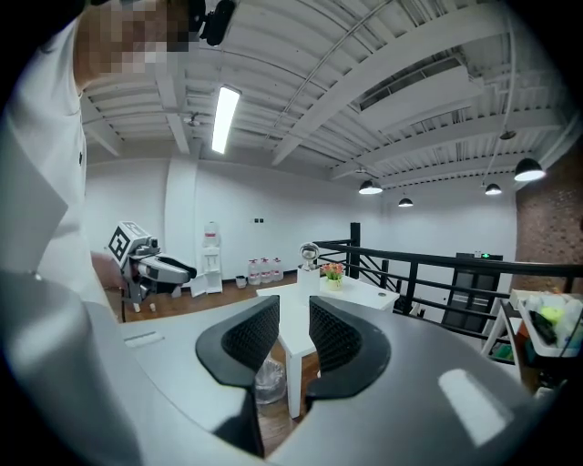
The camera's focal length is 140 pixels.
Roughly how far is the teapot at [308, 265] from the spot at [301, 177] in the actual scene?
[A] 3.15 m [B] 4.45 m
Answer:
[A]
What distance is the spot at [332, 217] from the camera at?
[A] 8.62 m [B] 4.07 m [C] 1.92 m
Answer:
[B]
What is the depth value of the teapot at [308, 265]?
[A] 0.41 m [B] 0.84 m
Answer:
[B]
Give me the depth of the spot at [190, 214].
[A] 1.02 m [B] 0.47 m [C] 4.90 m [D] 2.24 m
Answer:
[D]
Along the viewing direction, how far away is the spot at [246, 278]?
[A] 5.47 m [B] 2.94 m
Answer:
[B]
